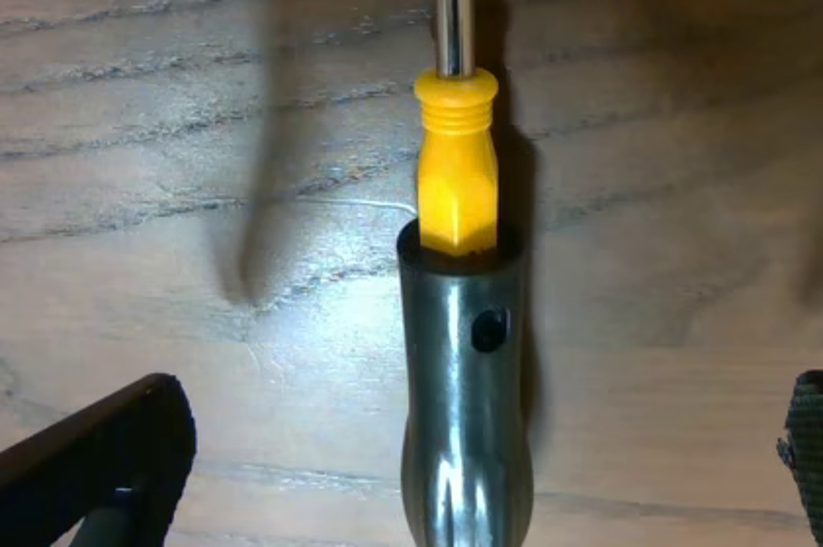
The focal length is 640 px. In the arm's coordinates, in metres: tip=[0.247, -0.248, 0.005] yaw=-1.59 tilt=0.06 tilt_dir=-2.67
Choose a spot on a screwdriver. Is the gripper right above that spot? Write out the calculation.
Screwdriver: at (468, 491)
Where the gripper would land: (475, 417)
Error right in the picture ≈ -0.002 m
Error up in the picture ≈ -0.015 m
Picture right, in the arm's axes = (cos(yaw), sin(yaw)) = (cos(-1.59), sin(-1.59)) = (-0.019, -1.000)
Picture up, in the arm's axes = (-sin(yaw), cos(yaw)) = (1.000, -0.019)
Move = error right × picture right + error up × picture up = -0.002 × (-0.019, -1.000) + (-0.015) × (1.000, -0.019) = (-0.015, 0.002) m
Goal = tip + move = (0.247, -0.248) + (-0.015, 0.002) = (0.232, -0.246) m
Length of the move = √((-0.015)² + 0.002²) = 0.015 m
Lined up (within 0.02 m)? 0.015 < 0.02, so yes
